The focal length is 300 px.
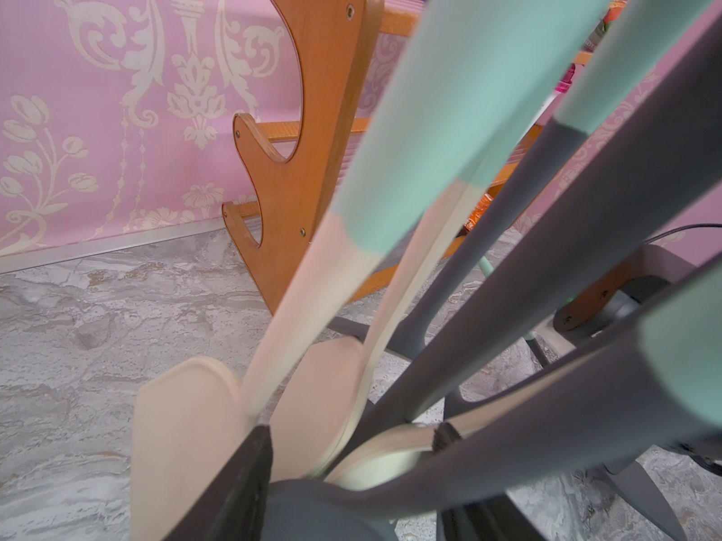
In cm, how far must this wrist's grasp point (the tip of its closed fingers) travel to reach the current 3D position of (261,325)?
27.3

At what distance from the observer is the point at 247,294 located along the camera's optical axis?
363 millimetres

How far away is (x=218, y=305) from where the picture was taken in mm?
343

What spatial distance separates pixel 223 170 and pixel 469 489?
41.5cm

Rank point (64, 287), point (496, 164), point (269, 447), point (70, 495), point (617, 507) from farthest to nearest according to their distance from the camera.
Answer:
point (617, 507), point (64, 287), point (70, 495), point (269, 447), point (496, 164)

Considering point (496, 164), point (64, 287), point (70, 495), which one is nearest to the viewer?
point (496, 164)

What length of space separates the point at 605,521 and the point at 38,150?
66.6 cm

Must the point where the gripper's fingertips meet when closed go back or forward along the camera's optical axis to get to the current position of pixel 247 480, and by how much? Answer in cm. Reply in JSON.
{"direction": "back", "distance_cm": 2.3}

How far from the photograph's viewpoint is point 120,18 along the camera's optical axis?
23.7cm

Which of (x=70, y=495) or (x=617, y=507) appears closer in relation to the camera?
(x=70, y=495)

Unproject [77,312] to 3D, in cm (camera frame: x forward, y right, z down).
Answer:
(29.3, -28.0, 3.9)

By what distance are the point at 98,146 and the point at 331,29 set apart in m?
0.29

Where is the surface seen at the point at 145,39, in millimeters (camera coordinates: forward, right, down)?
(255, -186, -187)

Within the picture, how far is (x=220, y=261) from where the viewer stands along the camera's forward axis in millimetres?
377

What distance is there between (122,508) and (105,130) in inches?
12.19

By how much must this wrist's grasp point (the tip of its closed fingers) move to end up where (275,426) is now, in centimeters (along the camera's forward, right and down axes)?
(3.4, -3.5, 1.3)

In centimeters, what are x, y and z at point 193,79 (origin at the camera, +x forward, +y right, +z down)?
(29.6, -16.7, -17.9)

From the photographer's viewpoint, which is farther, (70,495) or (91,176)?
(91,176)

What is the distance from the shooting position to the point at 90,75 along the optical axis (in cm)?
25.2

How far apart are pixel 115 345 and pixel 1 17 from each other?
0.820 ft

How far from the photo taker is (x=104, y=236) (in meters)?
0.36

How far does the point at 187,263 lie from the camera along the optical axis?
0.36 m

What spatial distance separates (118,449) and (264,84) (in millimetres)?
357

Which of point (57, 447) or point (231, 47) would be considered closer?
point (57, 447)

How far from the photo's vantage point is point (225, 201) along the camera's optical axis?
42.0cm

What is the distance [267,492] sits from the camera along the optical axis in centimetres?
9.2

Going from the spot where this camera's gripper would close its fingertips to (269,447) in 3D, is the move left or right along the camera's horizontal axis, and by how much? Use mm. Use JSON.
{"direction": "left", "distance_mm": 25}
